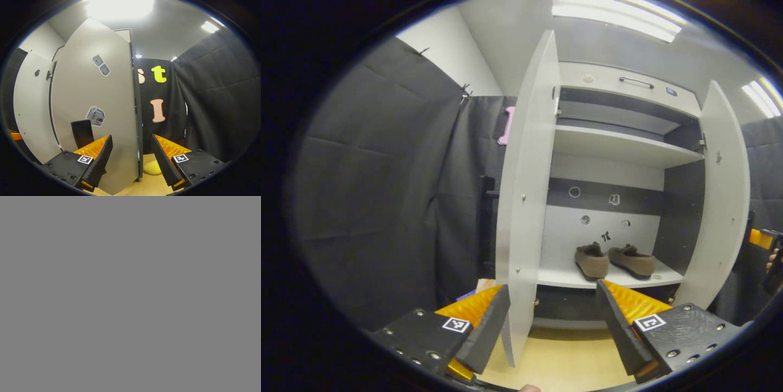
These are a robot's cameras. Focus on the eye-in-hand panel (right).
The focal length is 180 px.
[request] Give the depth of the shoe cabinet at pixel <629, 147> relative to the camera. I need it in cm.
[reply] 43.2 centimeters
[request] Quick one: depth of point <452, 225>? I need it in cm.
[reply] 109.3 centimeters
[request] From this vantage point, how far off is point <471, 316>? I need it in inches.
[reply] 3.4 inches
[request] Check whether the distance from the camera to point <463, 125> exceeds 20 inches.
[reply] yes
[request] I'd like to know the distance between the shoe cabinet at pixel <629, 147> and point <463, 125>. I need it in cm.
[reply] 116.5 centimeters
